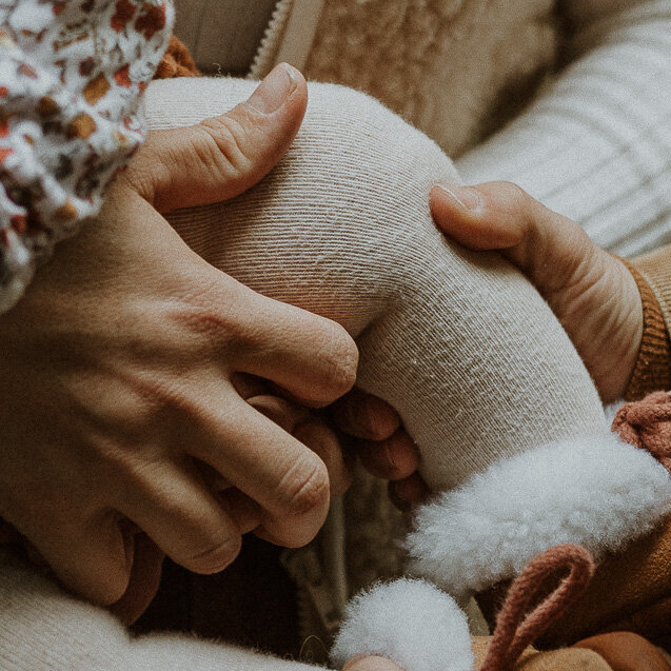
Set the gripper width for the knitted sock at x=392, y=280: how wide is it? The knitted sock at x=392, y=280: about 0.057 m.
Give the depth of the knitted sock at x=392, y=280 relative to the camera. 0.352 m from the camera.
